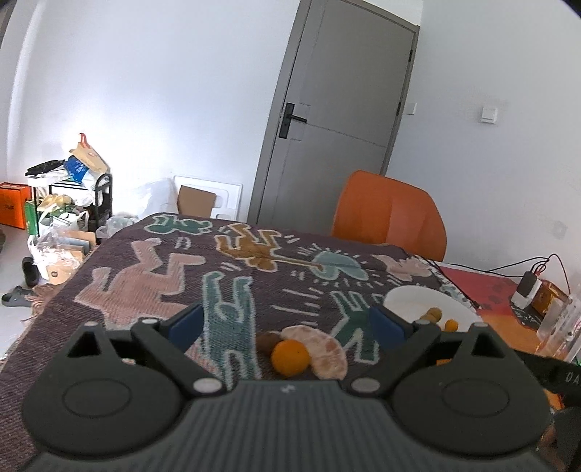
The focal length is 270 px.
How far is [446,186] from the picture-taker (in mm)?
1216

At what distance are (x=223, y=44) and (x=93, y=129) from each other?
105.0 cm

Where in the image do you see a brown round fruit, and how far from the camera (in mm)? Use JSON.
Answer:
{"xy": [267, 341], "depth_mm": 275}

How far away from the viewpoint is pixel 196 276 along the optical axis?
0.363 metres

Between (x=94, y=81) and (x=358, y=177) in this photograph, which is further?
(x=94, y=81)

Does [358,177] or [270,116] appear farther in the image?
[270,116]

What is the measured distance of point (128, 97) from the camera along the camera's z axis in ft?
4.472

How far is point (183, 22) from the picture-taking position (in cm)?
120.7

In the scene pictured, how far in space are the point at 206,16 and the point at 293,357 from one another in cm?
191.3

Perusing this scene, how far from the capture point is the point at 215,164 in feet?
5.431

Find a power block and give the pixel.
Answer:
(528,294)

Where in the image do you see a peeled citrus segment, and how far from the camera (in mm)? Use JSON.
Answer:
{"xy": [321, 350], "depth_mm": 274}

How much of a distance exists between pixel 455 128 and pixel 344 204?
0.921 metres

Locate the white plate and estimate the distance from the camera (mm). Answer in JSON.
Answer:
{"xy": [407, 300], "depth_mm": 389}

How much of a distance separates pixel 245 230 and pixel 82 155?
5.124 feet

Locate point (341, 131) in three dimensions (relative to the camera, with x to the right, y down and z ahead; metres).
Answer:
(0.365, -0.740, 1.674)

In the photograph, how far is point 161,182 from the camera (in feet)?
4.950

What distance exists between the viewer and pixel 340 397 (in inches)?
2.16

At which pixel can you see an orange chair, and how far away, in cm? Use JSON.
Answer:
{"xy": [387, 214], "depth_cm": 91.9}

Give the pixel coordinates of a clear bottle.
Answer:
(559, 323)

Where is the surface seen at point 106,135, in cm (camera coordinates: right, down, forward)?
(-123.4, -73.0, 143.5)

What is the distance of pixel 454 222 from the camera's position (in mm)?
1144

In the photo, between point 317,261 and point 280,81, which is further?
point 280,81
